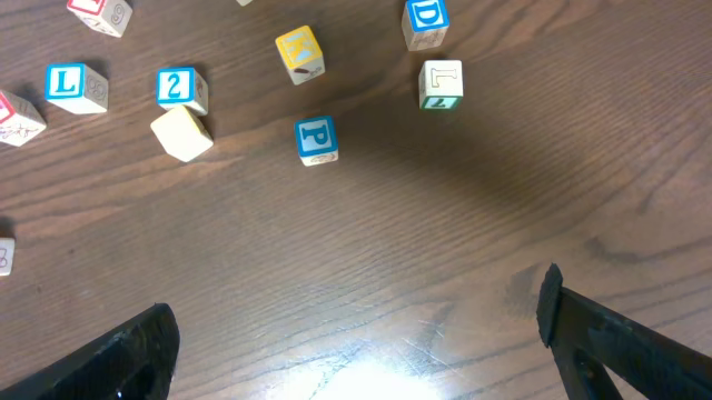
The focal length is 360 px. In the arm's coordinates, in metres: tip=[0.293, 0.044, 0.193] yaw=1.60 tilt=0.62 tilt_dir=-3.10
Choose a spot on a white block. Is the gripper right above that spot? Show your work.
White block: at (179, 129)
Spot straight below the gripper: (354, 289)
Offset right in the image ≈ -0.138 m
Offset up in the image ≈ 0.123 m
Image right, in the arm's axes = (cos(yaw), sin(yaw)) = (cos(1.60), sin(1.60)) = (-0.029, 1.000)
Image up, in the arm's axes = (-sin(yaw), cos(yaw)) = (-1.000, -0.029)
Move = offset right × image right + offset up × image up = -0.138 × (-0.029, 1.000) + 0.123 × (-1.000, -0.029) = (-0.119, -0.142) m
Target = tip + move = (0.293, 0.044) + (-0.119, -0.142) = (0.174, -0.098) m
Distance to move = √((-0.119)² + (-0.142)²) = 0.185 m
Lined up (within 0.02 m)? 0.185 ≥ 0.02, so no
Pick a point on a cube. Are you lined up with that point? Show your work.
Cube: at (317, 143)
Spot straight below the gripper: (354, 289)
Offset right in the image ≈ -0.030 m
Offset up in the image ≈ 0.111 m
Image right, in the arm's axes = (cos(yaw), sin(yaw)) = (cos(1.60), sin(1.60)) = (-0.029, 1.000)
Image up, in the arm's axes = (-sin(yaw), cos(yaw)) = (-1.000, -0.029)
Move = offset right × image right + offset up × image up = -0.030 × (-0.029, 1.000) + 0.111 × (-1.000, -0.029) = (-0.110, -0.033) m
Target = tip + move = (0.293, 0.044) + (-0.110, -0.033) = (0.183, 0.011) m
Distance to move = √((-0.110)² + (-0.033)²) = 0.115 m
Lined up (within 0.02 m)? 0.115 ≥ 0.02, so no
